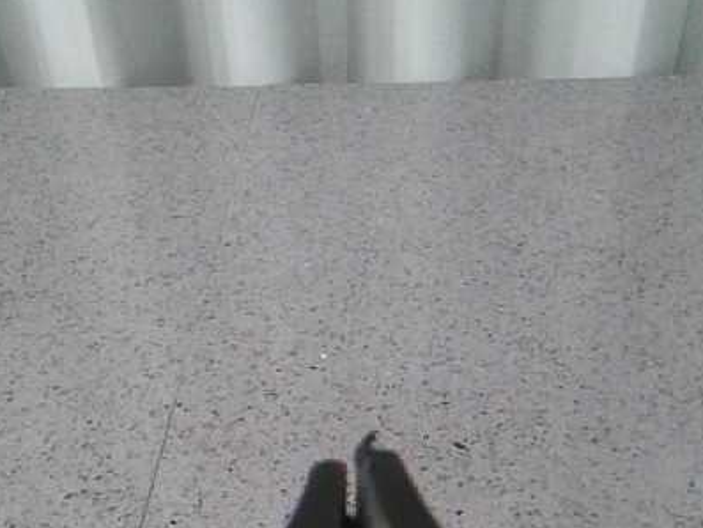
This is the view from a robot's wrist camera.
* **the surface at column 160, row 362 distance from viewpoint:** 40.1 centimetres
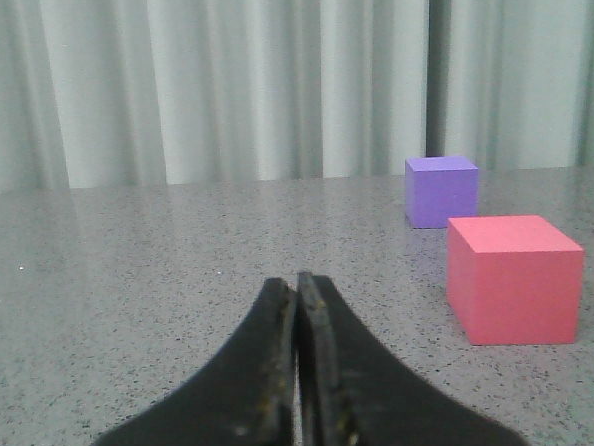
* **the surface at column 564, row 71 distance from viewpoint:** 66.1 centimetres
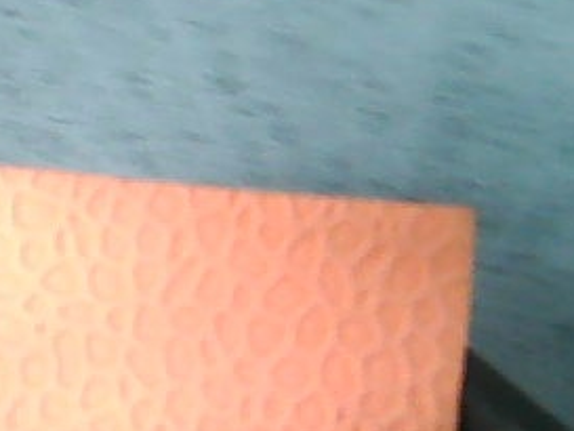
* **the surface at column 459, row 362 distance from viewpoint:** 9.6 centimetres
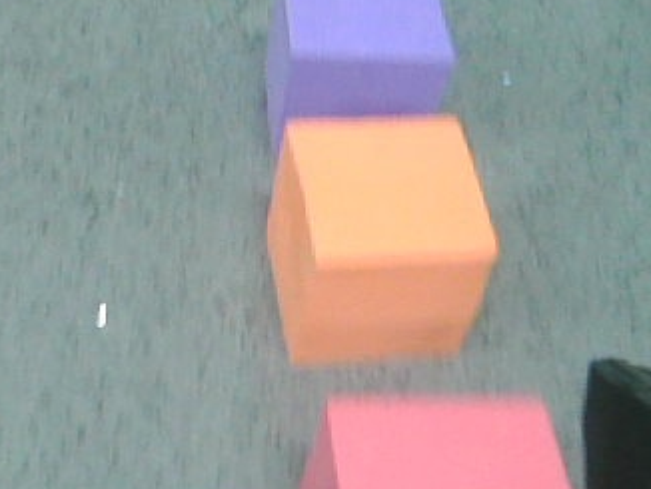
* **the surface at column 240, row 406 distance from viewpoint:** 32.4 centimetres
